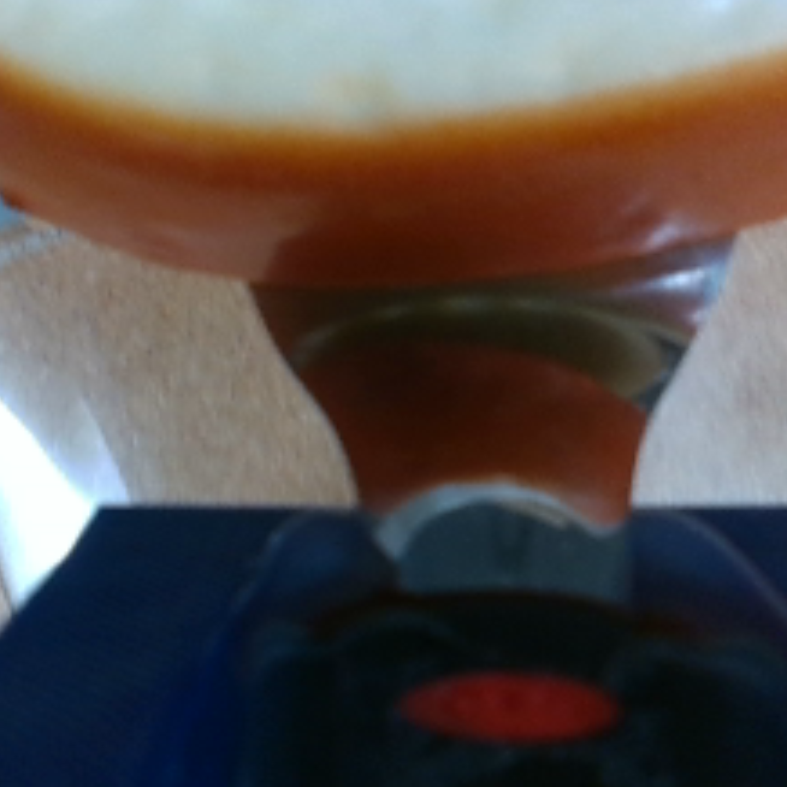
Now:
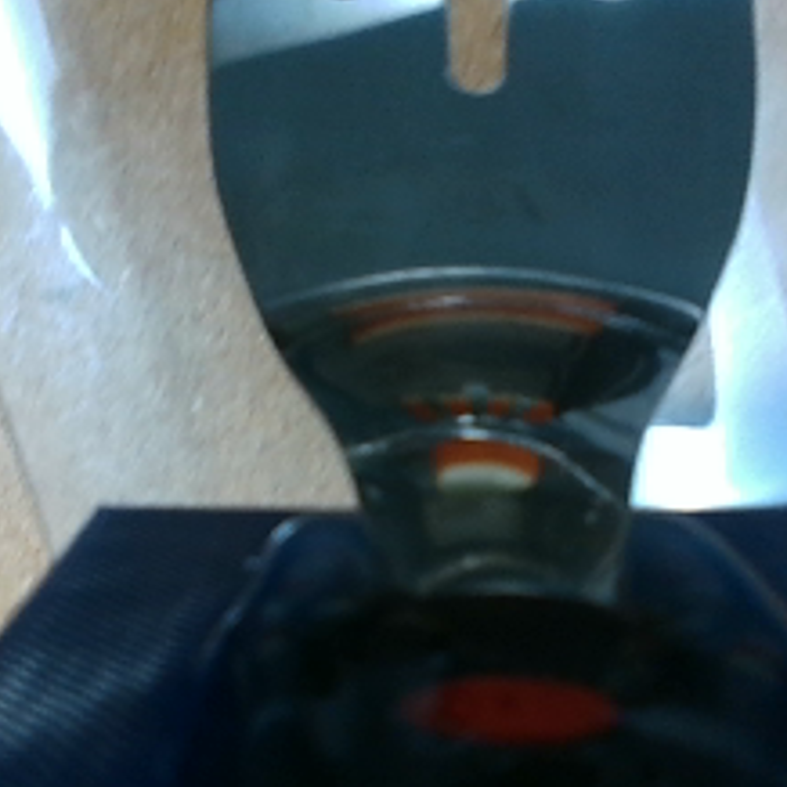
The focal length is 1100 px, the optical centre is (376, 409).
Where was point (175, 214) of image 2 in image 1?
[174, 470]
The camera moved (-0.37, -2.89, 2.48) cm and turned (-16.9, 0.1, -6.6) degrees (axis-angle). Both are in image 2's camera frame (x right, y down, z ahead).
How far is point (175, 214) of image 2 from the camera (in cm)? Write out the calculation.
Match in image 1: (174, 470)
Lens distortion: small
Without the rotation = (174, 470) rotated by (16.9, -0.1, 6.6) degrees = (179, 116)
Shift in y = 116 - 214 = -98 px
Pixels from centre = 116 - 409 = -293 px
Depth = (focal length * move down - pixels from centre * move ahead) / shift = (1100 * (-2.89) - (-293) * 2.48) / (-98) = (-3179 - (-726.64)) / (-98) = -2452.36 / (-98) = 25.0 cm
